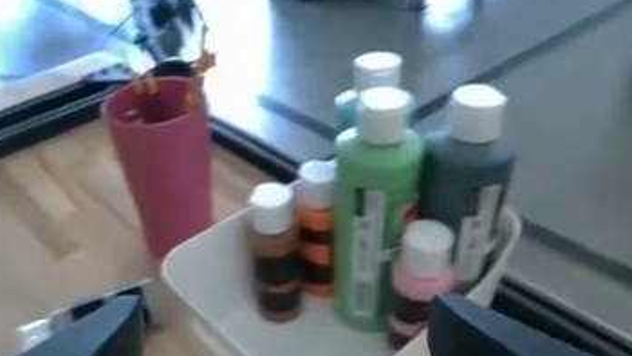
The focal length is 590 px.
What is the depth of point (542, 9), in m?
3.04
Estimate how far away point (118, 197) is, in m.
0.56
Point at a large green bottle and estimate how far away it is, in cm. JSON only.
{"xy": [378, 147], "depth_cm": 32.3}
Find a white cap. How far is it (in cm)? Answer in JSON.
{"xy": [477, 103], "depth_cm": 30.5}
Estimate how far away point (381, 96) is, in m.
0.32
